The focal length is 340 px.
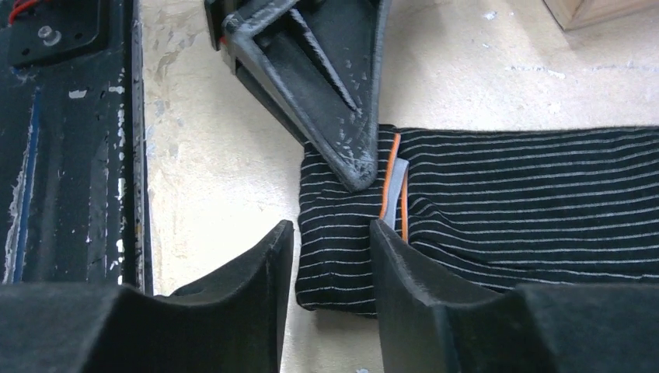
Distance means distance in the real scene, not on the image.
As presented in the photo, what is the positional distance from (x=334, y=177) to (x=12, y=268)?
0.188 metres

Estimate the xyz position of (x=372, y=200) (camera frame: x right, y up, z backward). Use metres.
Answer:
(0.017, -0.004, -0.158)

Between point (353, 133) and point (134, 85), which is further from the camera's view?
point (134, 85)

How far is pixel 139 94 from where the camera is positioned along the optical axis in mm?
224

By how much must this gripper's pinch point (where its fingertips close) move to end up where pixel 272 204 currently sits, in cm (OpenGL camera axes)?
(-3.3, 0.8, -3.2)

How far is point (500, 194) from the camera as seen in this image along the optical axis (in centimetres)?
16.0

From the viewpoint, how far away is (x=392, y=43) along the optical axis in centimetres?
20.5

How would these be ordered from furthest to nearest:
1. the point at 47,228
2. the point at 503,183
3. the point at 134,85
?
the point at 134,85 > the point at 47,228 > the point at 503,183

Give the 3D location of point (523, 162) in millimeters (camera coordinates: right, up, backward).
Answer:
(90, 14, -162)

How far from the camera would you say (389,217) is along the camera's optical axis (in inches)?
6.16

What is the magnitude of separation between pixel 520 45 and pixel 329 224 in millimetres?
151

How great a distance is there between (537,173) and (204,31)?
0.227 m

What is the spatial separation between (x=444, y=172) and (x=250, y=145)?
10.9cm

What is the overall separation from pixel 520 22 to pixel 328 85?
0.447ft

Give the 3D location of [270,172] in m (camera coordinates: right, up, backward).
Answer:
(-0.036, 0.011, -0.188)

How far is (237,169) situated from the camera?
19.2cm

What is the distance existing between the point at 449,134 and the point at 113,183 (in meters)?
0.193

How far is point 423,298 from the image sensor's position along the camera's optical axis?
0.064 meters

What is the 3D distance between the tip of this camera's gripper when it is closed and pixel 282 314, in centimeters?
4.9

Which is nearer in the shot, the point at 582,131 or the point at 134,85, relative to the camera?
the point at 582,131

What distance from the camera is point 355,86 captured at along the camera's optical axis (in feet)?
0.477

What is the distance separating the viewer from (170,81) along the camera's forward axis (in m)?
0.224

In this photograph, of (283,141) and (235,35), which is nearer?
(235,35)

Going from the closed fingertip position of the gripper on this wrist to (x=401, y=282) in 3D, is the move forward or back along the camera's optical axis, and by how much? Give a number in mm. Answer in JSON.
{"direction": "back", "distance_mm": 69}

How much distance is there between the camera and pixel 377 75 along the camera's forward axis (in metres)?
0.147

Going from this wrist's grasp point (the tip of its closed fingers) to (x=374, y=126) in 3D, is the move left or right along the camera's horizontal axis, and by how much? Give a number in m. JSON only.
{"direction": "right", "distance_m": 0.019}

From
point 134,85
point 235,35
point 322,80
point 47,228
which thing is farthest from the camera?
point 134,85
